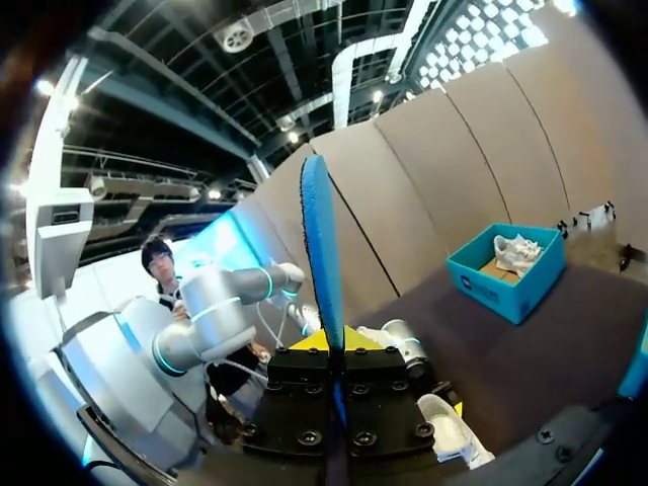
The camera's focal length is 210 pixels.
The camera sees the spot at pixel x=158, y=192 at a depth of 3.8m.
The image puts the spot at pixel x=195, y=333 at a depth of 0.3m.
The spot at pixel x=394, y=90 lies at a distance from the spot at pixel x=418, y=281 of about 5.5m.
For the spot at pixel x=394, y=90 versus the spot at pixel x=418, y=281, closer to the camera is the spot at pixel x=418, y=281.
The spot at pixel x=227, y=134 and the spot at pixel x=240, y=183 sit about 2.0m from each other.
